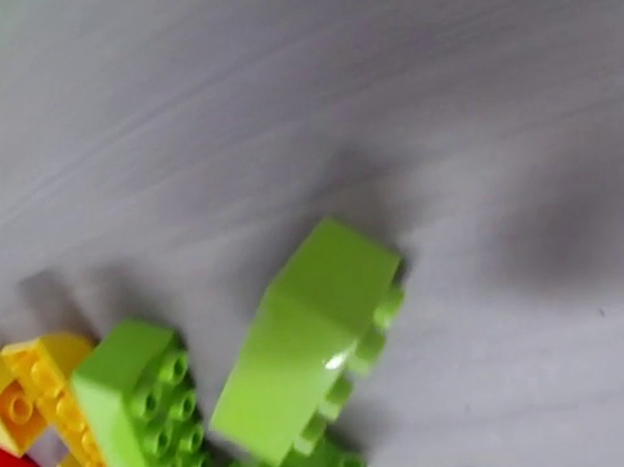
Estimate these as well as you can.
- sensor-to-green brick at (326,313) distance (cm): 9.6
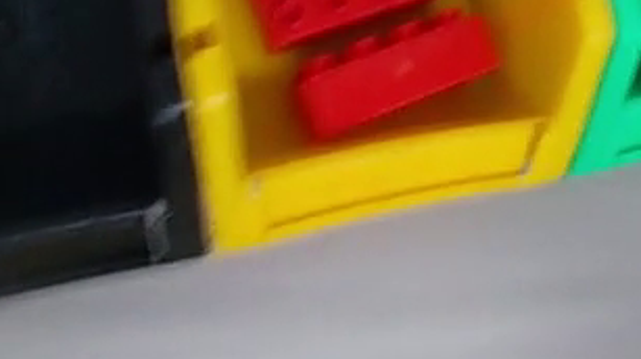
- sensor-to-red lego at (410,63) distance (cm): 27.6
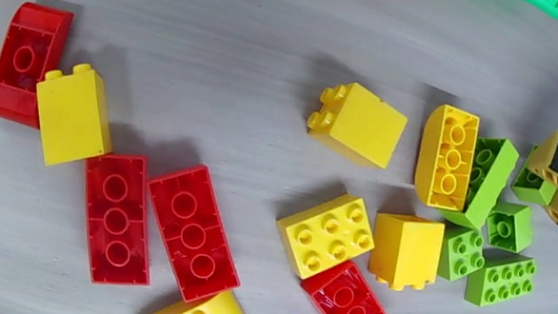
- sensor-to-plain yellow block at (75,131) distance (cm): 15.2
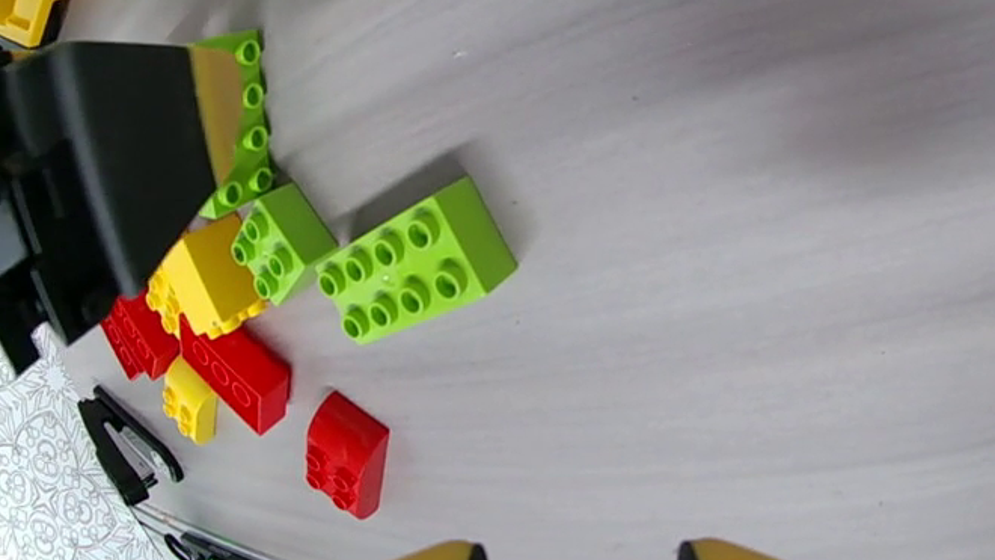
- sensor-to-green brick at (439,255) distance (cm): 17.5
